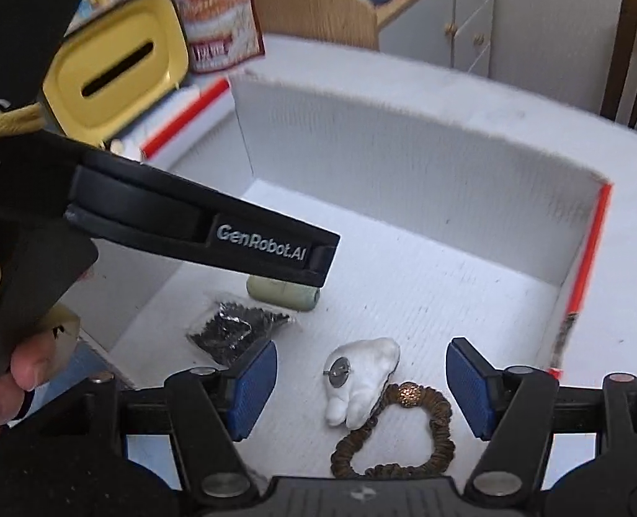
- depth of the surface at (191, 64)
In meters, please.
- 0.537 m
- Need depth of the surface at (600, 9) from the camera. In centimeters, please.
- 78.6 cm
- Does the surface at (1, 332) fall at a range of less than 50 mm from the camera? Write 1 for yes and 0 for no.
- 0
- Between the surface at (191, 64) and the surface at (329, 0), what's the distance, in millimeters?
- 191 mm
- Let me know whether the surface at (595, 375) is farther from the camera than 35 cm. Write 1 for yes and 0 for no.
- 0
